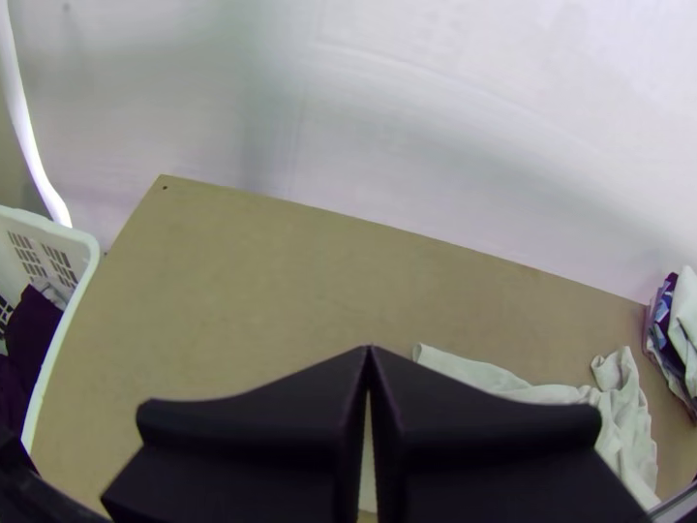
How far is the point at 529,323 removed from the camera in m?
0.42

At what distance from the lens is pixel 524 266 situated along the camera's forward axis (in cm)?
49.0

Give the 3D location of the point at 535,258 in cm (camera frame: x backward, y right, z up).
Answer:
(-58.2, 36.6, 0.8)

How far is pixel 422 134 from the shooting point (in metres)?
0.44

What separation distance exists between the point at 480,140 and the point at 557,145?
0.421 ft

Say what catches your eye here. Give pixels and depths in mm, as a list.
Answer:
- shirt (626, 416): 322 mm

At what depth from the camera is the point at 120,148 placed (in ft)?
1.50

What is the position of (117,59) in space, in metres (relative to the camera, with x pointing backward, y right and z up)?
(-0.325, -0.335, 0.288)

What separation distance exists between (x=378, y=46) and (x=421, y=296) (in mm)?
321

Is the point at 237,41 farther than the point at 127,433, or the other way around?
the point at 237,41

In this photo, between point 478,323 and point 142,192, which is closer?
point 478,323

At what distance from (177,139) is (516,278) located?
56.8 centimetres

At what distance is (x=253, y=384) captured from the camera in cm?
30.4

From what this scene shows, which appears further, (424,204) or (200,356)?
(424,204)

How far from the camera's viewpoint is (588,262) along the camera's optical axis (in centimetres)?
57.0

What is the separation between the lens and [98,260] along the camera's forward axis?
0.35 meters

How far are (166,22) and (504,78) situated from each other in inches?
17.48

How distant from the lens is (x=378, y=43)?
1.130 ft
